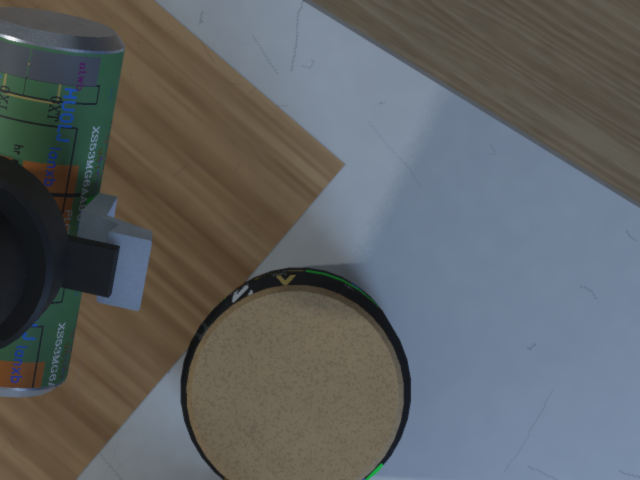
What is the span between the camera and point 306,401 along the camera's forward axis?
2.710 feet

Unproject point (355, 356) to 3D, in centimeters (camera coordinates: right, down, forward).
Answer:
(1.3, 4.3, 82.6)

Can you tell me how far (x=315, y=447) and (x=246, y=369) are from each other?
0.04 meters

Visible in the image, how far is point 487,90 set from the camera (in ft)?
5.93

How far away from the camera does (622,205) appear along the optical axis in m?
0.96

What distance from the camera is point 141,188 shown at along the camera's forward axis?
37.66 inches

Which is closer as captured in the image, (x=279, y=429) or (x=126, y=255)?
(x=126, y=255)

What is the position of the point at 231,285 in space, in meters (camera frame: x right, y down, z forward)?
(-0.038, 0.019, 0.957)

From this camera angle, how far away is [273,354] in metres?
0.83

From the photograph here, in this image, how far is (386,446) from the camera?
32.55 inches

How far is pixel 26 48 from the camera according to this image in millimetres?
776

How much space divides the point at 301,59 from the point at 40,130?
19.9cm

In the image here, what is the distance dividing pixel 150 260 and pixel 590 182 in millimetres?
190

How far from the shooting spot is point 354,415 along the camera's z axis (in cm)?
82.6

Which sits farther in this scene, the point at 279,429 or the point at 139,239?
the point at 279,429

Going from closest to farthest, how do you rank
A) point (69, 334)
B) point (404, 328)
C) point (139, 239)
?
point (139, 239), point (69, 334), point (404, 328)

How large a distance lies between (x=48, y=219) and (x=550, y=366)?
0.30 meters
